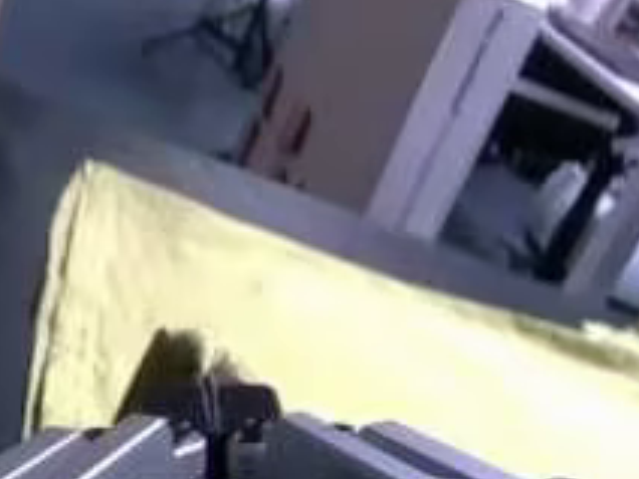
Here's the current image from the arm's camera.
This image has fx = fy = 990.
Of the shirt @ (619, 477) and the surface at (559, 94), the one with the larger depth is the surface at (559, 94).
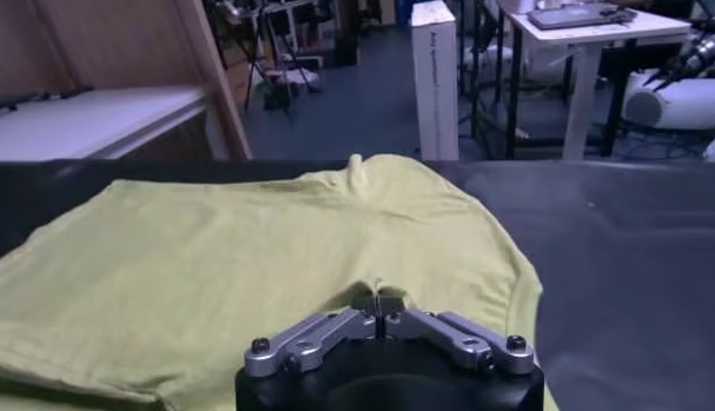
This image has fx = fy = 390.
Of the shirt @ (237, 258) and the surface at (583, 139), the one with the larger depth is the surface at (583, 139).
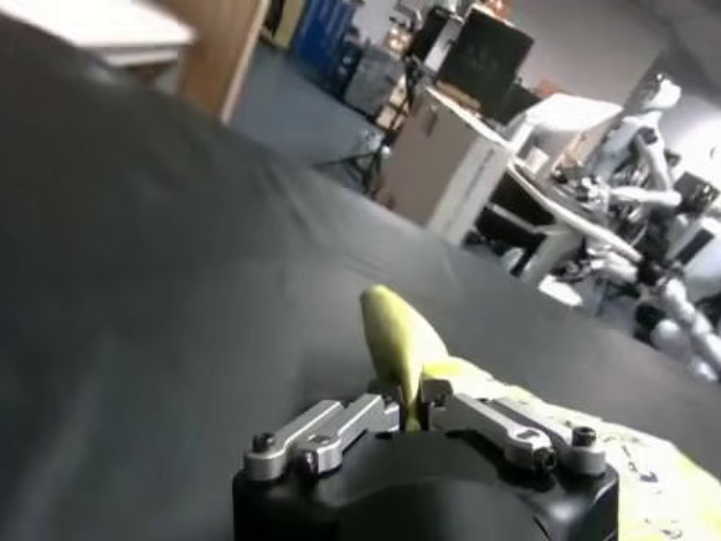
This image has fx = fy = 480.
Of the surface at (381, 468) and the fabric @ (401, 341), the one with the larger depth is the fabric @ (401, 341).
